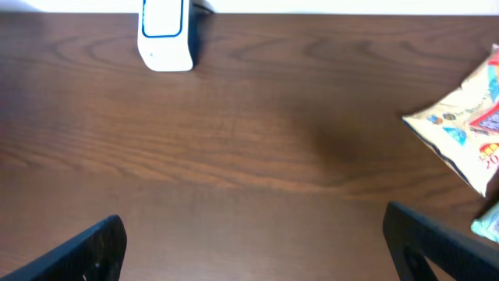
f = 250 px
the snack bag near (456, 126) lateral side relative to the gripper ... right
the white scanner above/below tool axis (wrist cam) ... up 85 mm
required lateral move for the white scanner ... left
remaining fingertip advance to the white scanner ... 393 mm
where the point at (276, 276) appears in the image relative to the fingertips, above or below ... below
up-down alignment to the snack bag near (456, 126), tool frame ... down 51 mm
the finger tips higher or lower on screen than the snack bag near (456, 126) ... lower
